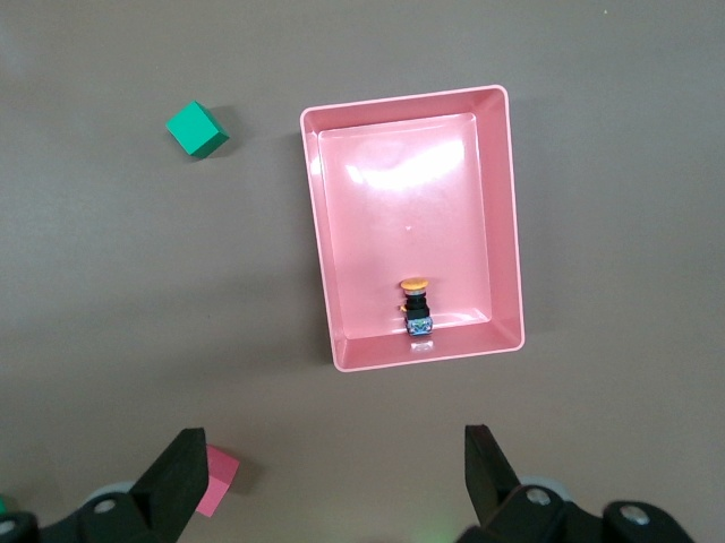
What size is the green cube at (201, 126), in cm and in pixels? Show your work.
Actual span ~ 5.4 cm
Edge pixels: (181, 144), (213, 117)
Span in the image = sqrt((213 - 181)**2 + (144 - 117)**2) = 42 px
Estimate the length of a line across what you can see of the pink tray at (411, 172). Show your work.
Actual span ~ 33.8 cm
Edge pixels: (402, 97), (435, 359)
Span in the image = sqrt((435 - 402)**2 + (359 - 97)**2) = 264 px
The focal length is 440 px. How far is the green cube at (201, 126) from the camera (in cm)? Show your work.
Distance = focal length * actual span / span in the image = 440 * 5.4 / 42 = 56.6 cm
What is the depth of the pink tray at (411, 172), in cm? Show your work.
Distance = focal length * actual span / span in the image = 440 * 33.8 / 264 = 56.3 cm
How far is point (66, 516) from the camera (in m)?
0.708
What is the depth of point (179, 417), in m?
0.676
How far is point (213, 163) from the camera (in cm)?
60.4
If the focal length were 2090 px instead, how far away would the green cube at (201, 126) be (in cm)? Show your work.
Distance = focal length * actual span / span in the image = 2090 * 5.4 / 42 = 268.7 cm
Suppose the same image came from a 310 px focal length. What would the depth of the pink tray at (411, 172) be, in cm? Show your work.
Distance = focal length * actual span / span in the image = 310 * 33.8 / 264 = 39.7 cm
